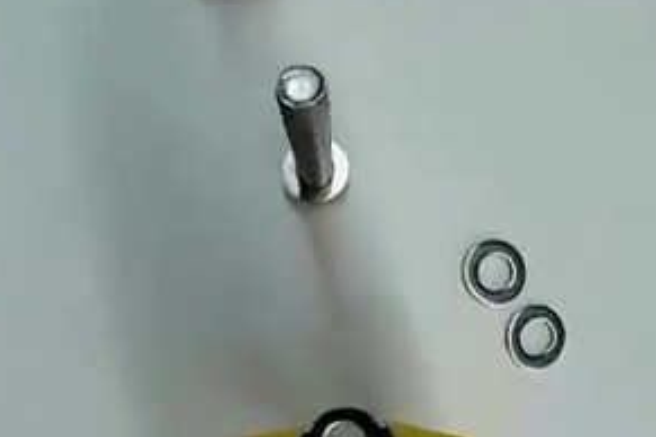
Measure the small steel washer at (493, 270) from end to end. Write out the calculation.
True size ≈ 1.9 cm
Opposite edges: (493, 239), (493, 305)
Apparent size = 305 - 239 = 66 px
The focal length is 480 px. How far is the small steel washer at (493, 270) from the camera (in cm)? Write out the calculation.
Depth = focal length × true size / apparent size = 480 × 1.9 / 66 = 13.8 cm
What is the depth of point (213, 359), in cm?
13.2
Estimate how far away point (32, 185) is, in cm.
14.4
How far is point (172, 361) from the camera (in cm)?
13.2
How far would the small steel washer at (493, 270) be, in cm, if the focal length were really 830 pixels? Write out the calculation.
Depth = focal length × true size / apparent size = 830 × 1.9 / 66 = 23.9 cm
